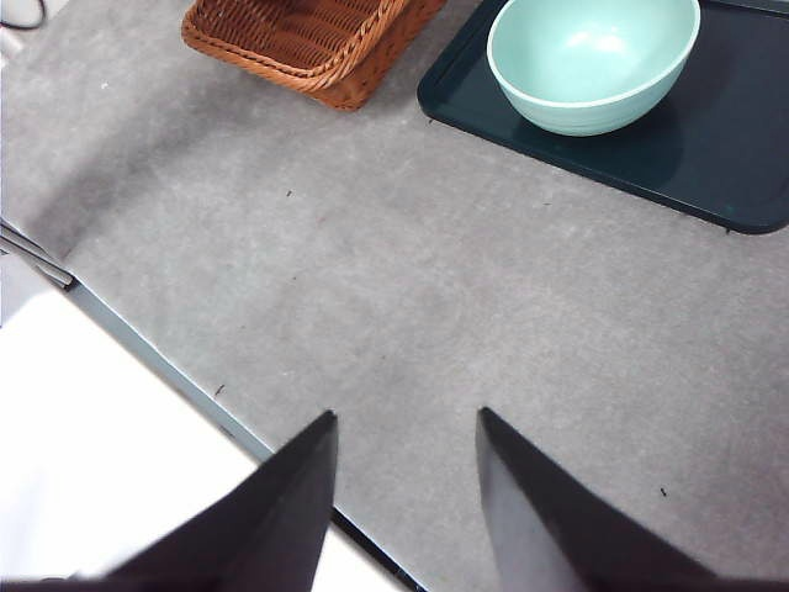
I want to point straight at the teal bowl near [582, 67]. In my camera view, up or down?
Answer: up
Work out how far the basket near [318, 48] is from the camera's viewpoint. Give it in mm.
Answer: 483
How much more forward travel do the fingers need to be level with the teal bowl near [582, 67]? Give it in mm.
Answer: 312
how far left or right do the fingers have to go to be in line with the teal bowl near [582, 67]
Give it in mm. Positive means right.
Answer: 123
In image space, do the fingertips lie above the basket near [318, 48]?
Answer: no
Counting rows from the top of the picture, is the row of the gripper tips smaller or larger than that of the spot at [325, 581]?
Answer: smaller
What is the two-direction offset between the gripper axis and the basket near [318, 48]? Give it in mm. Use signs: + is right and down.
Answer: -74, -96
